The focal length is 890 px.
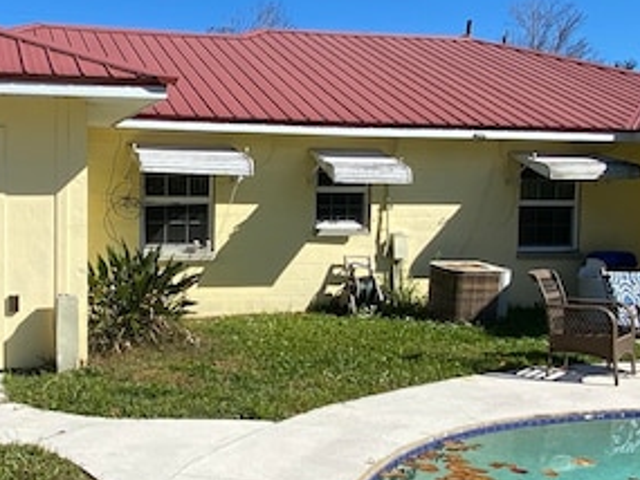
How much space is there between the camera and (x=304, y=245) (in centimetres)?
1648

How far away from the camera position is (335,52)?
20.8m

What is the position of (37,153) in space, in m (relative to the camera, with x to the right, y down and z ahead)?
(-3.36, -1.04, 10.27)

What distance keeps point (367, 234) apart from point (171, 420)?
8943 mm

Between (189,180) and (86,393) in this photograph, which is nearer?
(86,393)

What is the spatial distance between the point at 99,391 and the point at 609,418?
5.53 m

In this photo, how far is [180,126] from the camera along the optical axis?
48.6 ft

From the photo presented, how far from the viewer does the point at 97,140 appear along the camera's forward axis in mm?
14935

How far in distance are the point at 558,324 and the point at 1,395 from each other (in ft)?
23.2

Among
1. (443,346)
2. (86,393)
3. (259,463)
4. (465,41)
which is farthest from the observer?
(465,41)

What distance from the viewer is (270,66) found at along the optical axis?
18.9 metres

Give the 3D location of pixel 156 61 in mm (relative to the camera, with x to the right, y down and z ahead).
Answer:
(-3321, -3610, 17784)

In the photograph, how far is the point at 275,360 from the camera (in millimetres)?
11840

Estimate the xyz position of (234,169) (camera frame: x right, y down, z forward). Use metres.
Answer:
(-1.43, -1.17, 14.74)

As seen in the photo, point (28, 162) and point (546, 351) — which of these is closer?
point (28, 162)

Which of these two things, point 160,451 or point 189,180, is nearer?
point 160,451

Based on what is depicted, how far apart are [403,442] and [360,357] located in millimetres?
4061

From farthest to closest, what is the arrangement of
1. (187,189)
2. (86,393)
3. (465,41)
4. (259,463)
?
(465,41)
(187,189)
(86,393)
(259,463)

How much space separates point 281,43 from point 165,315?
10253mm

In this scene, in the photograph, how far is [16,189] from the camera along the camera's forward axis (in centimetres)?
1018

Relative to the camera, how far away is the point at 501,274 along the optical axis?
52.3 ft

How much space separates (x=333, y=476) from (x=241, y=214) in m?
9.42

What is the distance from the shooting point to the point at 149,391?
31.4 feet
